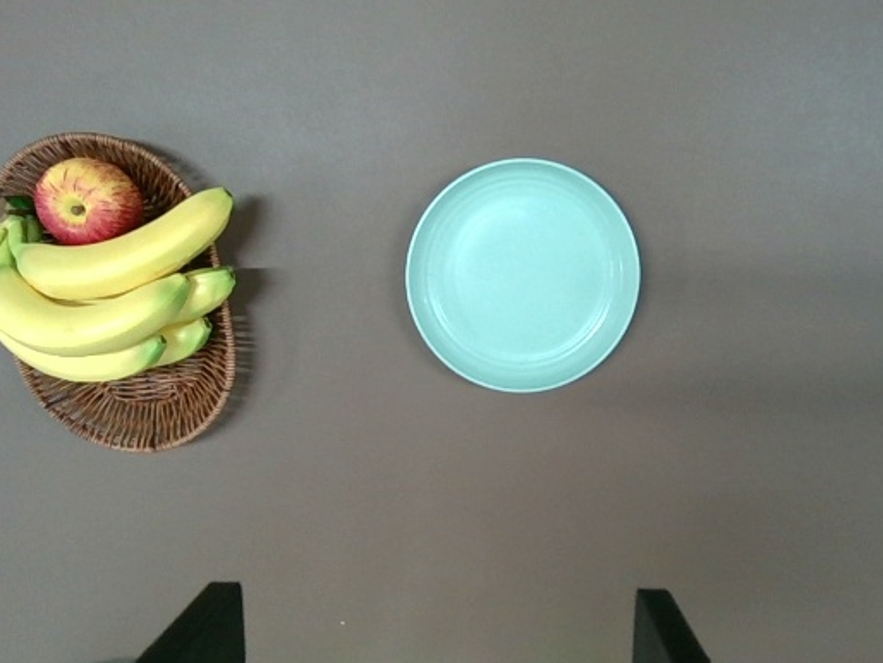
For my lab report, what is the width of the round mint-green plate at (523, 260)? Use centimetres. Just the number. 19.6
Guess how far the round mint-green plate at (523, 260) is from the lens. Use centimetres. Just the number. 58.1
